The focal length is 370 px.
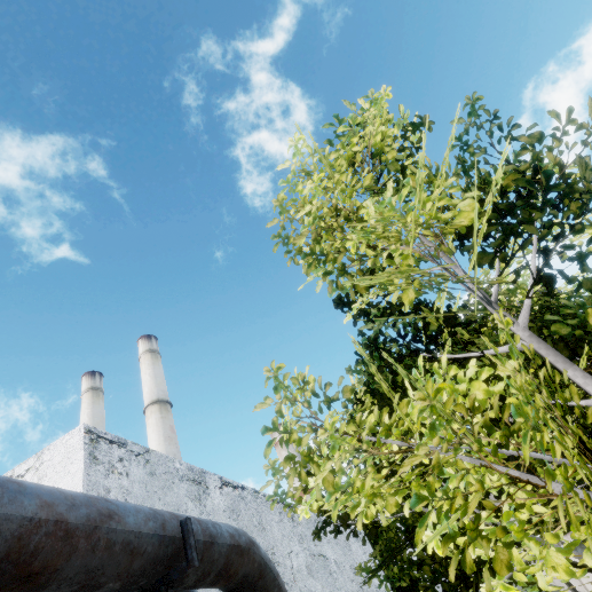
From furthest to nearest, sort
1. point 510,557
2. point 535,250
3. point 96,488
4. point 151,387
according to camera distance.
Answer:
1. point 151,387
2. point 96,488
3. point 535,250
4. point 510,557

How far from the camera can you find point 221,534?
12.0 ft

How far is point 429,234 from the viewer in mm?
4180

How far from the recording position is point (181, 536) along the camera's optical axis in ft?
10.2

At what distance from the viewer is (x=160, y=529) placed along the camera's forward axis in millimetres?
2949

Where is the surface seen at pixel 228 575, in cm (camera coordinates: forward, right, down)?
(365, -68, 283)

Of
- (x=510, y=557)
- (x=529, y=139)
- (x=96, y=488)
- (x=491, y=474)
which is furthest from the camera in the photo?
(x=96, y=488)

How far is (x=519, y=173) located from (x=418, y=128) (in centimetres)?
229

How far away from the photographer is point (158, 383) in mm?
33270

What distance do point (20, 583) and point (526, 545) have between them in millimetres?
3589

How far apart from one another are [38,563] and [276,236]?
4.17 metres

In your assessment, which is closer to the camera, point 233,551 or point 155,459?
point 233,551

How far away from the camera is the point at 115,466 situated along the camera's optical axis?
19.9 ft

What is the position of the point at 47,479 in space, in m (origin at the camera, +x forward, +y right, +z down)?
(5.61, -3.85, 2.84)

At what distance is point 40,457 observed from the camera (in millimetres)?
5936

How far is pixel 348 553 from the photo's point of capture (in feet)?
48.2

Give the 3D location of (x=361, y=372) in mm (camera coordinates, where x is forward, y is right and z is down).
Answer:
(6459, 1157, 1362)

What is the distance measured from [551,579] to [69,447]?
6.38 metres

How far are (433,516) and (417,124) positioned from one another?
5.66m

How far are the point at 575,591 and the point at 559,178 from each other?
11364mm

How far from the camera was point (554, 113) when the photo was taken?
3772 mm

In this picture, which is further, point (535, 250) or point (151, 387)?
point (151, 387)

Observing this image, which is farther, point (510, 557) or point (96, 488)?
point (96, 488)
